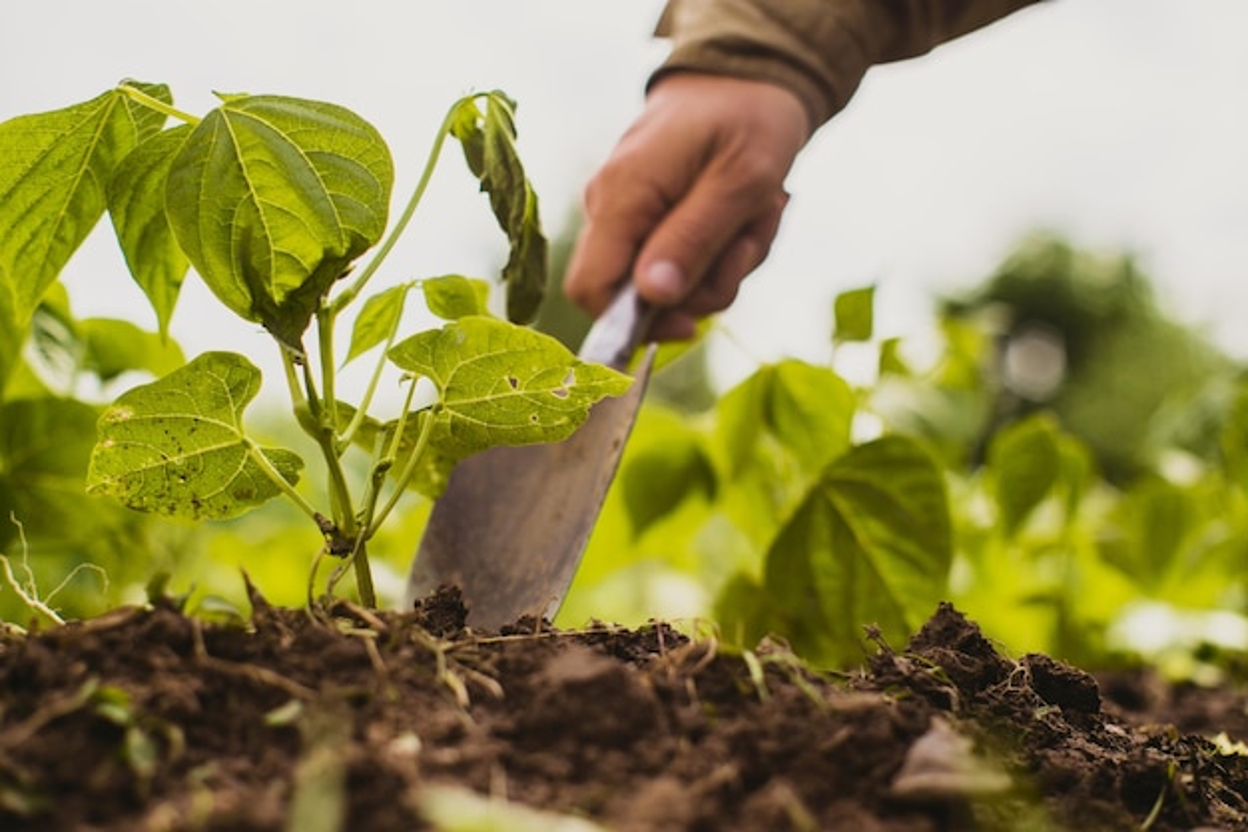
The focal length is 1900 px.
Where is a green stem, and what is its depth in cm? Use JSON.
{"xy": [405, 212], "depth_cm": 70.4}
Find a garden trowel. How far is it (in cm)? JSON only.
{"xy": [533, 495], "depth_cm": 81.3}
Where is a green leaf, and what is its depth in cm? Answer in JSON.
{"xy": [278, 204], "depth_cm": 67.7}
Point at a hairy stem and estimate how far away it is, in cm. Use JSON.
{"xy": [405, 467], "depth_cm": 71.8}
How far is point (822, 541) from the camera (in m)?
0.960
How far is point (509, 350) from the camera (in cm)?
66.9
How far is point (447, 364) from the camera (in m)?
0.675
